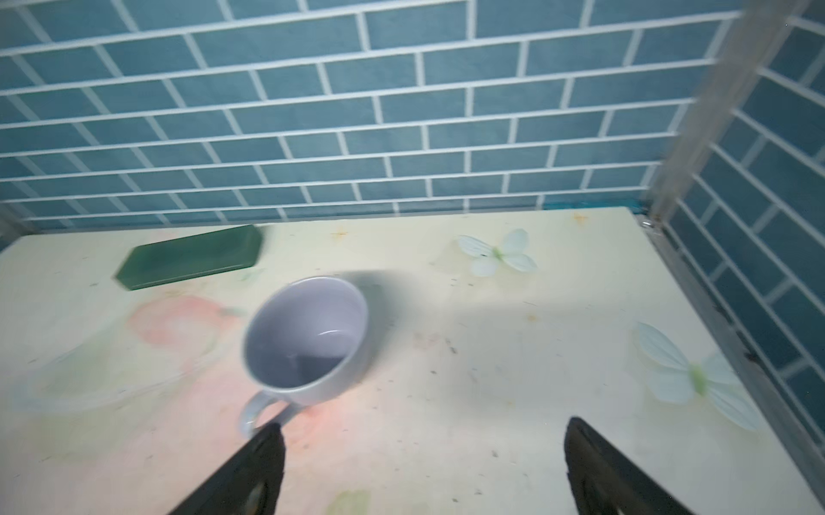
Which way is the lavender mug at <307, 339> from the gripper, left or right?
Left
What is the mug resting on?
a white floral-patterned tabletop
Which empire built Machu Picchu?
the Inca Empire
What forward distance along the tool axis separates the fingertips from the lavender mug at <307, 339>?
Roughly 19.8 centimeters
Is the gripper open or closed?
open
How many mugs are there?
There is one mug.
